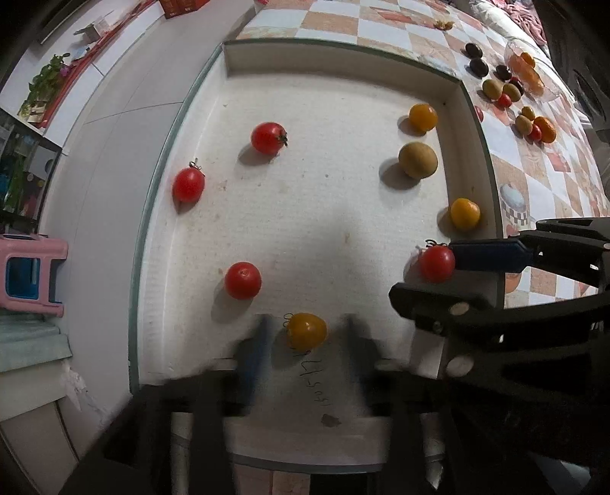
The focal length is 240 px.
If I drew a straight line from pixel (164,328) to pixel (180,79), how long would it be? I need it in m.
0.309 m
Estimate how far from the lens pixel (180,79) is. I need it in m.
0.211 m
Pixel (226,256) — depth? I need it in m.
0.135 m
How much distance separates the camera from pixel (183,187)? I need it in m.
0.123 m
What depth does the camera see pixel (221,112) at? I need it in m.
0.149 m
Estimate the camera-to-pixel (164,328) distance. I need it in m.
0.129 m
